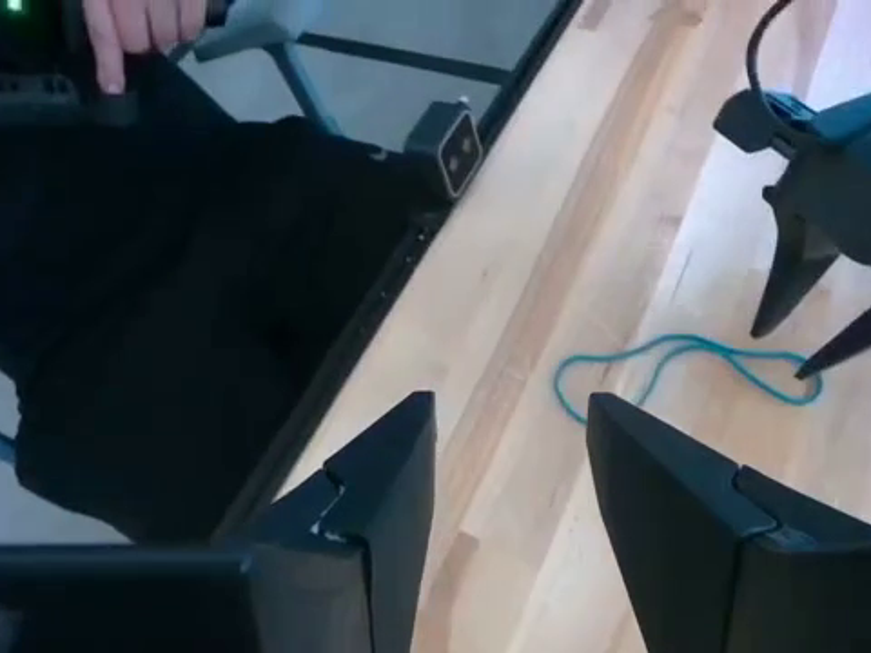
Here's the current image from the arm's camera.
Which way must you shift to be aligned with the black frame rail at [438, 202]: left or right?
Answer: Left
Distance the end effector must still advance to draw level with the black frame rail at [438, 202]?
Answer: 29.2 cm
